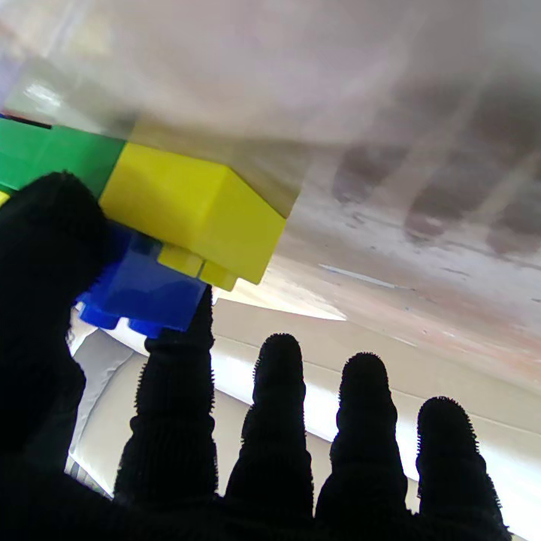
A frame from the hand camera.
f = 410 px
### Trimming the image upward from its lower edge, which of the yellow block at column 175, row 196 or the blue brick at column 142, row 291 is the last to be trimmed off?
the yellow block

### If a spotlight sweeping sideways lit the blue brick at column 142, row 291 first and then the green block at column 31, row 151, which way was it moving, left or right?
left

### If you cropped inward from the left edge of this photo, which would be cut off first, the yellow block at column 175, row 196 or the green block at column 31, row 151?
the green block

